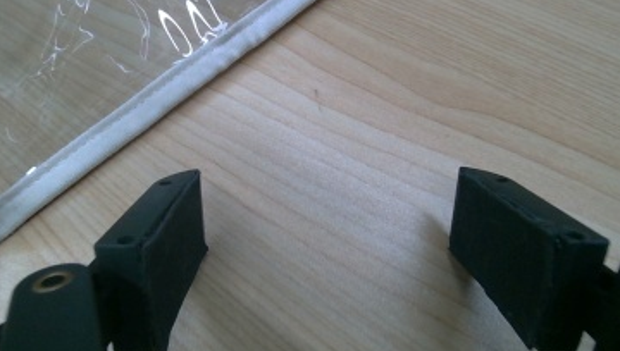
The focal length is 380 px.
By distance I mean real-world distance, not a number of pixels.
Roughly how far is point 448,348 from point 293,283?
47 millimetres

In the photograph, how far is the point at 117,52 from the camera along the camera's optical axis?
151 millimetres

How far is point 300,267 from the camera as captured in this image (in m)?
0.117

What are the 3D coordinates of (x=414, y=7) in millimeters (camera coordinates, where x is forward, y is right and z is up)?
(164, 46, 74)

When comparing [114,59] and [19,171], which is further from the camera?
[114,59]

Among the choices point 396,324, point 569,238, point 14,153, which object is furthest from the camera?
point 14,153

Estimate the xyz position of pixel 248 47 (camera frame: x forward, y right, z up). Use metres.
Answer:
(0.148, -0.025, 0.051)

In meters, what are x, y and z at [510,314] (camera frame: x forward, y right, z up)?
(0.076, 0.040, -0.027)

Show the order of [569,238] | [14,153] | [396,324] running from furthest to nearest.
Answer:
1. [14,153]
2. [396,324]
3. [569,238]

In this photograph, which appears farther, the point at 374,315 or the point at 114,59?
the point at 114,59

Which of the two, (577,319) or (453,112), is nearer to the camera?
(577,319)

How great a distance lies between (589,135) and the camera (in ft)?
0.456

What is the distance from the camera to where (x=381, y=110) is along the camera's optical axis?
5.61 inches

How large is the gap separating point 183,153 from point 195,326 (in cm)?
5.8

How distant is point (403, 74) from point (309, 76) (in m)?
0.038

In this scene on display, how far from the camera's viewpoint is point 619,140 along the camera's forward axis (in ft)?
0.453

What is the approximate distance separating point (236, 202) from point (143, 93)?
2.15 inches

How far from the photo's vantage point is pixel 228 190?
0.127 m

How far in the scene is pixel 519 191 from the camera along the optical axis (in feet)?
0.265

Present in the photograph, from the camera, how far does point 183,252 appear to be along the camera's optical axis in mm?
79

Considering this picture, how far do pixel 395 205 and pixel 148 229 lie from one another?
0.083m

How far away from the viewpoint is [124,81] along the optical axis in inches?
5.70

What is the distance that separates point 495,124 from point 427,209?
4.4cm
